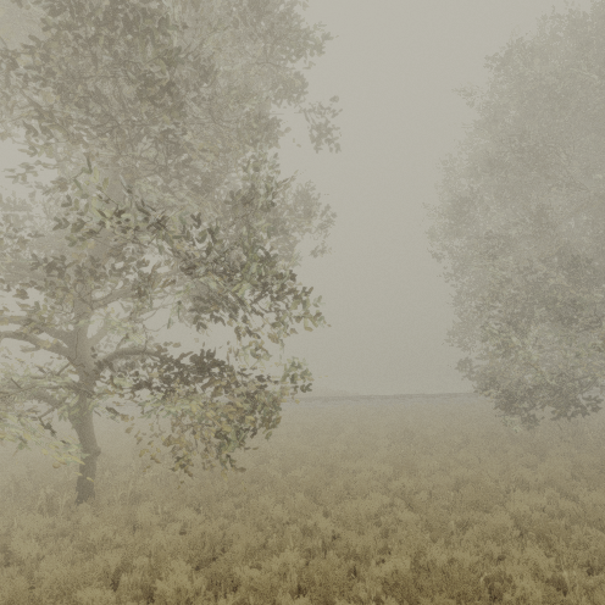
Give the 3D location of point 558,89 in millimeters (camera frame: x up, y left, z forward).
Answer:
(6797, -8085, 12491)

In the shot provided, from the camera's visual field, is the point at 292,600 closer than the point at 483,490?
Yes

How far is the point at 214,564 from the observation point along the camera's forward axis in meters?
7.27

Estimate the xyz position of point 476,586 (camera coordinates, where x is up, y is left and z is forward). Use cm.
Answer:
(-436, -266, 638)

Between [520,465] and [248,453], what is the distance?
8855 mm

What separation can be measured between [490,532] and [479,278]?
15276 millimetres

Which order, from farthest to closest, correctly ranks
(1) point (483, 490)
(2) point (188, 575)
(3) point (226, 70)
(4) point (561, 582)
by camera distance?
(1) point (483, 490) > (3) point (226, 70) > (4) point (561, 582) > (2) point (188, 575)

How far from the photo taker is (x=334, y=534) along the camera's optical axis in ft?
28.8

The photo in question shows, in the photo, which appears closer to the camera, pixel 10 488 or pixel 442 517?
pixel 442 517

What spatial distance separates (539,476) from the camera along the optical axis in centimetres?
1126

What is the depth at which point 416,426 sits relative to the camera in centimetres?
2043

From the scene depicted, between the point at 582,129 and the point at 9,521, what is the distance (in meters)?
21.2

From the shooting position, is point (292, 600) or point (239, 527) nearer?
point (292, 600)

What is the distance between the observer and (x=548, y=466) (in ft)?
40.7

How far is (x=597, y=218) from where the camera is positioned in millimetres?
15895

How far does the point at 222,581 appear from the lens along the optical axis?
644 cm

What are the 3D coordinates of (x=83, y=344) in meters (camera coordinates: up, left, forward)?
(-1.12, 5.92, 10.31)

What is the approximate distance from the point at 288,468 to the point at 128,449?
7080mm

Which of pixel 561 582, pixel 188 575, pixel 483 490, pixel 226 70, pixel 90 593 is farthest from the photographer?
pixel 483 490

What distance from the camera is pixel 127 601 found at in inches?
225

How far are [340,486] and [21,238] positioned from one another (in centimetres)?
928

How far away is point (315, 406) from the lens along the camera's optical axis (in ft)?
90.8

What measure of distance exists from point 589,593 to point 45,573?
8252 millimetres
